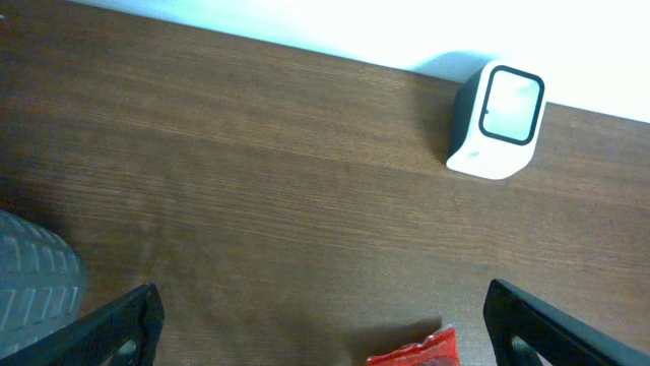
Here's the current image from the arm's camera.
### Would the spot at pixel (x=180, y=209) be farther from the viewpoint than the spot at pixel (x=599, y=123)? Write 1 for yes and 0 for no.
0

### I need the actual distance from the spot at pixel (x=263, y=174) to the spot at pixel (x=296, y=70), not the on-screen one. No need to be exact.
I get 15 cm.

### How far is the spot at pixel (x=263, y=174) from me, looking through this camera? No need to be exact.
Estimated at 39 cm.

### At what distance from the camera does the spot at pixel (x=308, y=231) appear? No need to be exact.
I'd estimate 38 cm.

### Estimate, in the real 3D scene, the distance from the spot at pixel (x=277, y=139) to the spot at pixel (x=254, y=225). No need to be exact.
Best guess: 11 cm.

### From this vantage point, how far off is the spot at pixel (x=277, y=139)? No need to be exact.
It's 40 cm away.

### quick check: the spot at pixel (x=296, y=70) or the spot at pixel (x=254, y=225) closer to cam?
the spot at pixel (x=254, y=225)

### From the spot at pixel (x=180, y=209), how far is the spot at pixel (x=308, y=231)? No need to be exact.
I'd say 14 cm.

